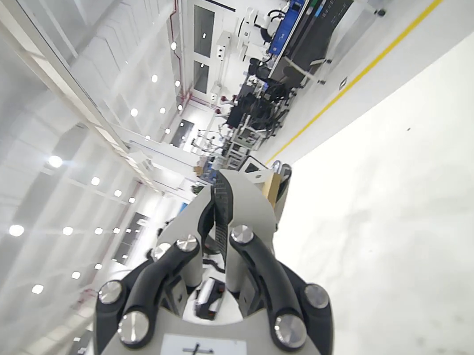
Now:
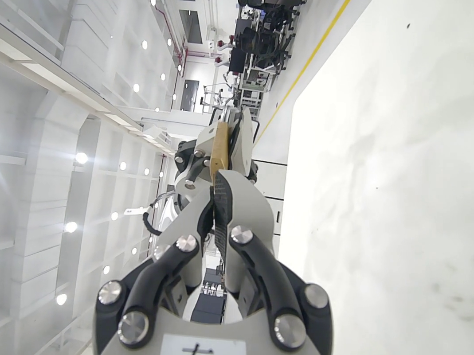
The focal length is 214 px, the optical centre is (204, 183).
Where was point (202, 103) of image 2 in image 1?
[193, 143]
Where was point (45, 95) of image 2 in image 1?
[42, 91]
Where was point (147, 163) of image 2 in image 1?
[121, 185]
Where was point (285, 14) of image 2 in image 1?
[284, 92]
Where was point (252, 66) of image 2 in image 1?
[247, 125]
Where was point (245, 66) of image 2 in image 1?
[241, 124]
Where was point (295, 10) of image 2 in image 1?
[293, 91]
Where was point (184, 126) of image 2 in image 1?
[170, 160]
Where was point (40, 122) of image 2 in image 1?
[27, 114]
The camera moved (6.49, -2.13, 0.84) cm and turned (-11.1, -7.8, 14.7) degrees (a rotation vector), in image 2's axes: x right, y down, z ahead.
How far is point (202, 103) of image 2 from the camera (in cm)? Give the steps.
In image 1: (193, 143)
Lens distortion: small
Without the rotation = (193, 143) rotated by (11.1, 7.8, -14.7) degrees = (206, 99)
Shift in x = 206 − 202 = 4 px, too small to triangulate
Depth by eye ≈ 613.3 cm
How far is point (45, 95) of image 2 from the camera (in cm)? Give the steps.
In image 1: (42, 91)
Lens distortion: too large to triangulate
Depth by eye ≈ 304.7 cm
